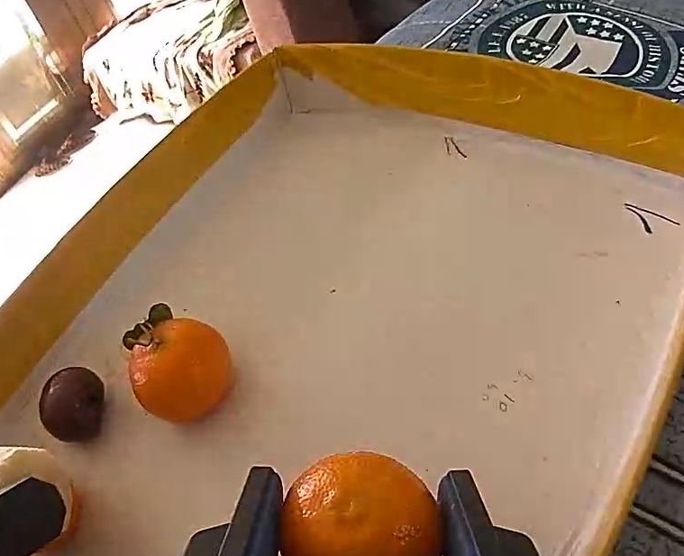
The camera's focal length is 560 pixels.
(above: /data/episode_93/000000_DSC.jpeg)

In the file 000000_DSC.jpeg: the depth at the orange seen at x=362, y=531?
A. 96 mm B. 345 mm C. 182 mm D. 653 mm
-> A
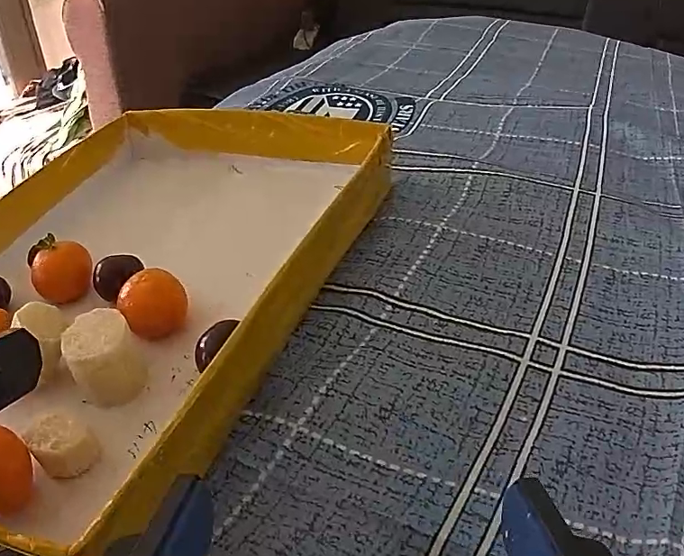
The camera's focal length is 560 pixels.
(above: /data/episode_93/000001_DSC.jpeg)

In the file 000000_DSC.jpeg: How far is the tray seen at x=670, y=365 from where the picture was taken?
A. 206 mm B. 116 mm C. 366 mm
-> B
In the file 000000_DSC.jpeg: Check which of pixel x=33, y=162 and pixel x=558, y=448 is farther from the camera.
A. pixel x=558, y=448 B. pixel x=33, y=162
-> B
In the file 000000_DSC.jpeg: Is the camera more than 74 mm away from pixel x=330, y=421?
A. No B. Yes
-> B
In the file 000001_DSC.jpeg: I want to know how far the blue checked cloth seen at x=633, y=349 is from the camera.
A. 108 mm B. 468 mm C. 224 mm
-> C
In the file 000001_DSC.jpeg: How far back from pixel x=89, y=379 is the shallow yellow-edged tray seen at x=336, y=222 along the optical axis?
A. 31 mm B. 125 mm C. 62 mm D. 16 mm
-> C
